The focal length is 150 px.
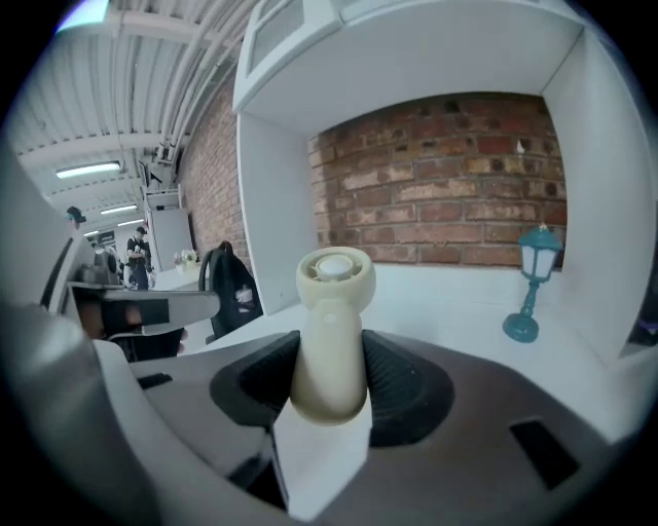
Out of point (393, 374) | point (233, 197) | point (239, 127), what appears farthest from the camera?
point (233, 197)

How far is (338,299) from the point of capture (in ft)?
0.362

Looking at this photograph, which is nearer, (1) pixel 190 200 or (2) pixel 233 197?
(2) pixel 233 197

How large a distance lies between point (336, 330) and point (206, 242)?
2.113 meters

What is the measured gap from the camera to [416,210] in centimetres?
40.6

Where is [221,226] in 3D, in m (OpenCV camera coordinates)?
(-0.943, -0.282, 1.196)

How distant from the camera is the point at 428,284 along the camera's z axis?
35.8 cm

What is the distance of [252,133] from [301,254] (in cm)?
36.0

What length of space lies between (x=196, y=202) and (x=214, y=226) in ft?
2.474

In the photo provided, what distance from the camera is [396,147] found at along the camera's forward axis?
38.6cm

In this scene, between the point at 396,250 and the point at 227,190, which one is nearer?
the point at 396,250

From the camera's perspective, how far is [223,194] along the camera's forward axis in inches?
41.98

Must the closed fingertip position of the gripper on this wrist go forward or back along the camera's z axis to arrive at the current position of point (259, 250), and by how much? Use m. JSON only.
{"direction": "forward", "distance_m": 0.248}

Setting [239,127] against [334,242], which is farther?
[334,242]

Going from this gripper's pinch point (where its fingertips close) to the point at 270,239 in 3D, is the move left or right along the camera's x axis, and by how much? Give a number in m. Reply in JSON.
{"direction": "left", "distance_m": 0.141}

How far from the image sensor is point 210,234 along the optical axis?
1.431 m

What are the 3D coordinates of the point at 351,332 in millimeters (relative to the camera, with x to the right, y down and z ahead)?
(14, 47, 94)

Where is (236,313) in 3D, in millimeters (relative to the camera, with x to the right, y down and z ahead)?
(-468, 280, 701)

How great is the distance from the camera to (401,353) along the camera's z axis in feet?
0.203

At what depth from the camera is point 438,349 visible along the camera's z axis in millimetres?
62

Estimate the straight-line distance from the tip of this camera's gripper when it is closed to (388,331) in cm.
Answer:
22.8

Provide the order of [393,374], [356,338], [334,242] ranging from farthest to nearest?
[334,242], [356,338], [393,374]

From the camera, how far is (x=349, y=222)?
0.534 m

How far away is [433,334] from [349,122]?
649 mm

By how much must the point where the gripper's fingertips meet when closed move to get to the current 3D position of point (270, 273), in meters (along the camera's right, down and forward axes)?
(-0.142, -0.015, 0.277)

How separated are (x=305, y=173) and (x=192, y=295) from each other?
1.576 ft

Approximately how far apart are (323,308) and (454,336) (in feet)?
0.928
